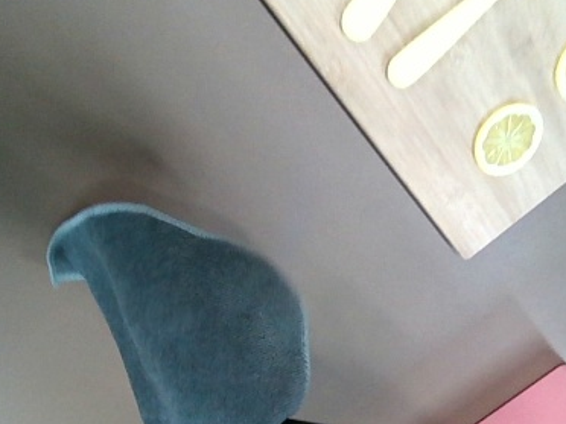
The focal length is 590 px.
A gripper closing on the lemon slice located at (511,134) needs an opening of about 6.0 cm.
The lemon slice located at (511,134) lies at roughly 46.1 cm from the camera.
